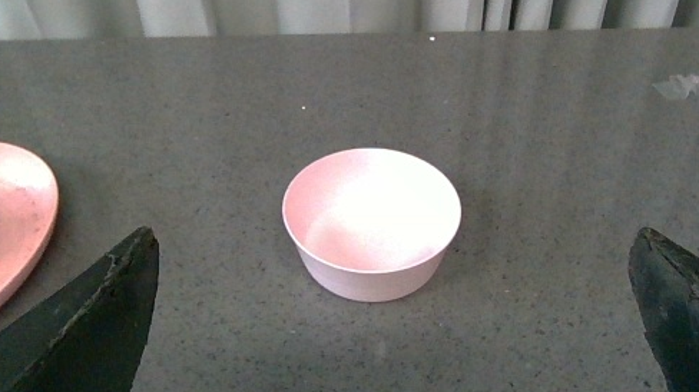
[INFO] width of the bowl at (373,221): 4.6 inches
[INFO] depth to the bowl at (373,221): 17.0 inches
